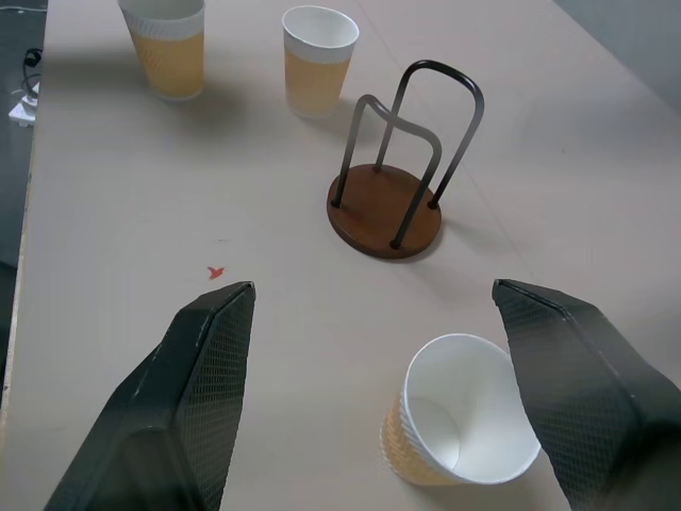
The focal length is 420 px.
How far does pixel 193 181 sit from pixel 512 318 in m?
0.318

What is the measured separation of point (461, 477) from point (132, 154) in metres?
0.349

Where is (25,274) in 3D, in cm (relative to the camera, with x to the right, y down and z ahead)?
(-21.6, 1.3, 28.9)

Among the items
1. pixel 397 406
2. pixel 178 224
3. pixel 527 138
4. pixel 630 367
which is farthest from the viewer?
pixel 527 138

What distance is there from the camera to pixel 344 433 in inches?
10.40

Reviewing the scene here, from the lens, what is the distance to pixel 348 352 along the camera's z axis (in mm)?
296

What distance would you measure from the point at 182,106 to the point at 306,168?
141 mm

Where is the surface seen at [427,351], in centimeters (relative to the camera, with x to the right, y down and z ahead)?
(5.2, 5.4, 23.4)

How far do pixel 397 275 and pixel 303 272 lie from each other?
0.251ft

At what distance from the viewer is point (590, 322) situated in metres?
0.074

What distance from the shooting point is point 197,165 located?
1.213ft

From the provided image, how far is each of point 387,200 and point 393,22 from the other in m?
0.348

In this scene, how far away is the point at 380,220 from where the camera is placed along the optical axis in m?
0.362

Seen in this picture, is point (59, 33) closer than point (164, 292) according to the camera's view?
No

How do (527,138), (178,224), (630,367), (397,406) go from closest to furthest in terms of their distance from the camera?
(630,367) → (397,406) → (178,224) → (527,138)

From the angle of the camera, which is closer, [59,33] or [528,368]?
[528,368]

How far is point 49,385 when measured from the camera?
9.93 inches

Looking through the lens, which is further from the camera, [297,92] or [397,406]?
[297,92]

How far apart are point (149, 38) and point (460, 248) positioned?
0.325 metres

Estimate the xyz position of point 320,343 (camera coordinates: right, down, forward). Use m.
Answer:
(-0.010, 0.062, 0.296)

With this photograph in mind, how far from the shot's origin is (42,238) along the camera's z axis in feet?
1.001

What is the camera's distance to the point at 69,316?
0.277m

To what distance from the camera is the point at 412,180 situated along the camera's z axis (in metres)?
0.400
